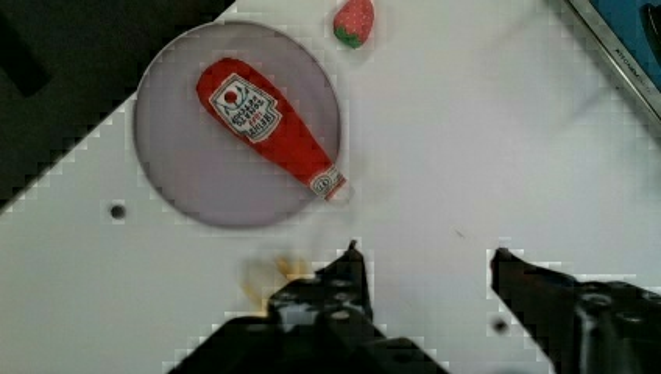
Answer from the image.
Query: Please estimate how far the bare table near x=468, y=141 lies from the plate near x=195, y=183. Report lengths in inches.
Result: 13 in
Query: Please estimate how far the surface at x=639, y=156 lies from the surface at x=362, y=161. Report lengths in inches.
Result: 14 in
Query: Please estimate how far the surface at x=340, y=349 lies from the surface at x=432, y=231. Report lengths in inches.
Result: 20 in
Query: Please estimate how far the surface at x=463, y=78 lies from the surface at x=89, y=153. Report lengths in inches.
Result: 18 in
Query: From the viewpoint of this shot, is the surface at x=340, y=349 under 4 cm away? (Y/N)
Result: N
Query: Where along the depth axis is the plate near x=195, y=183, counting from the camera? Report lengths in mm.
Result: 571 mm
